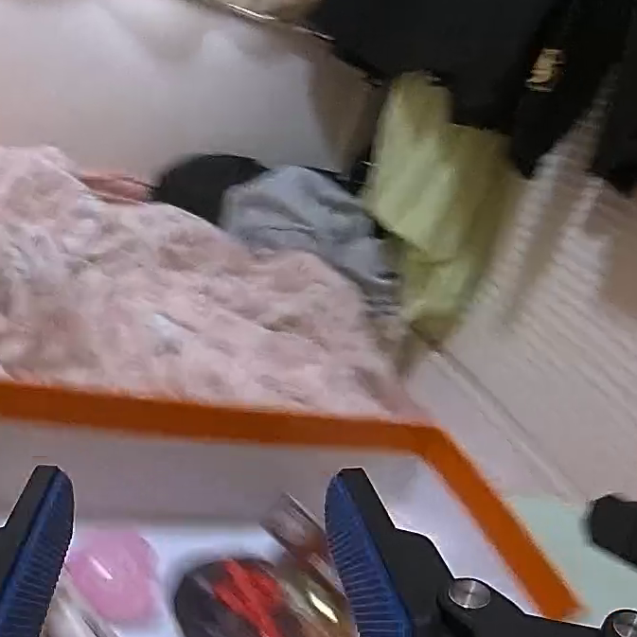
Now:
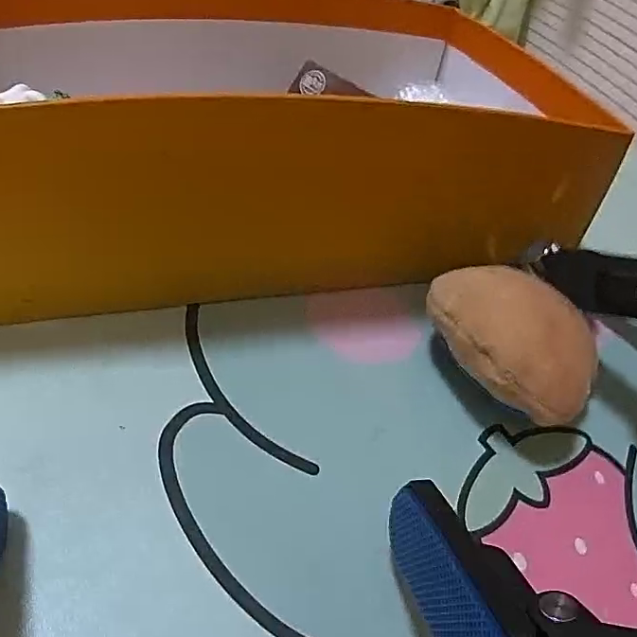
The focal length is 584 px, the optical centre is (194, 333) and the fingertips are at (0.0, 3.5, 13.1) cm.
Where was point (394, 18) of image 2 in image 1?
[373, 435]
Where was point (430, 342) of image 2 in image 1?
out of view
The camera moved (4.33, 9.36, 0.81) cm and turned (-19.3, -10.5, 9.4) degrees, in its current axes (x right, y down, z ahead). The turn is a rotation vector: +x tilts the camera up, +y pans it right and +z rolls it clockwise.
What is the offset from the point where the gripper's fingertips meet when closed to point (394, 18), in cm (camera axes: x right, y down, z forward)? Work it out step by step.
Match in image 1: (373, 435)
Lens distortion: too large to triangulate
Depth ≈ 23.1 cm
Right of the camera ≈ 9.3 cm
Down from the camera ≈ -14.6 cm
From the fingertips = (right, down, depth) - fingertips = (9.3, -14.6, 23.1) - (0.0, 3.5, 13.1) = (9.3, -18.1, 10.0) cm
If I closed now, would that point be between the fingertips? no
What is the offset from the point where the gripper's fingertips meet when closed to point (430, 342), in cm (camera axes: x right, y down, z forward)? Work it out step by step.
Match in image 1: out of view, so can't triangulate
Depth ≈ 16.9 cm
Right of the camera ≈ 7.2 cm
Down from the camera ≈ 0.3 cm
From the fingertips = (right, down, depth) - fingertips = (7.2, 0.3, 16.9) - (0.0, 3.5, 13.1) = (7.2, -3.2, 3.8) cm
If I closed now, would that point be between the fingertips? no
